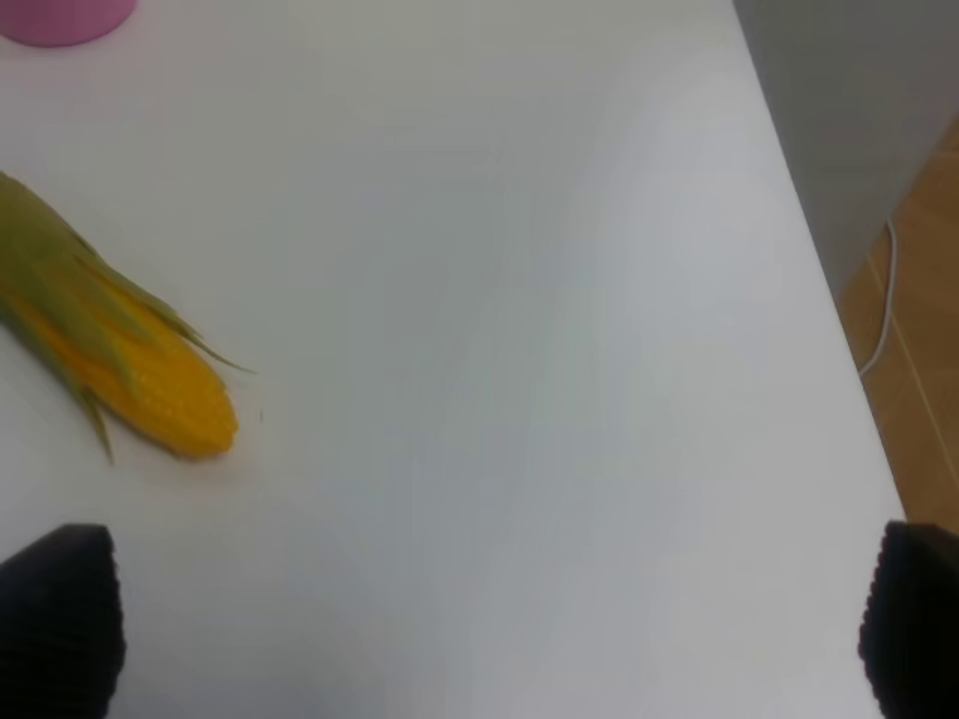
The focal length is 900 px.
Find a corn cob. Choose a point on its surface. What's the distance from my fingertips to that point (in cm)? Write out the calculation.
Where the fingertips would meet: at (511, 596), depth: about 12.0 cm
Corn cob: at (114, 361), depth: about 38.1 cm
Forward = object depth - fingertip depth = 38.1 - 12.0 = 26.1 cm
Right of the fingertips: about -15.6 cm
Down from the fingertips: about -3.2 cm
Straight-line distance = sqrt(forward^2 + right^2 + down^2) = sqrt(26.1^2 + (-15.6)^2 + (-3.2)^2) = 30.6 cm
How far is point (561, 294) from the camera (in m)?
0.440
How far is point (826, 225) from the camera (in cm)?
105.9
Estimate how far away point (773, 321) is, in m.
0.436
